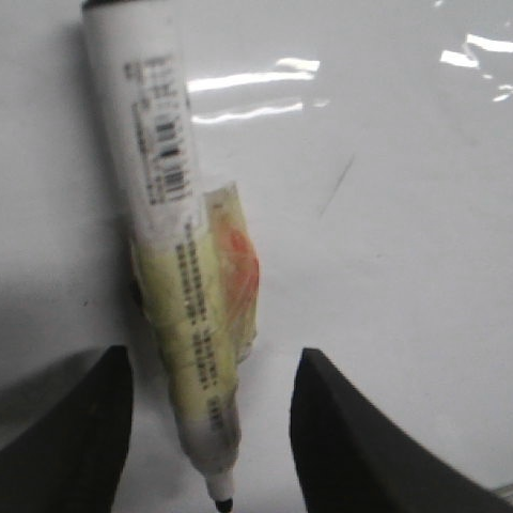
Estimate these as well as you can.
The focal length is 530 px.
the marker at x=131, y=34 alignment move from the gripper axis: 1.3 centimetres left / 7.2 centimetres up.
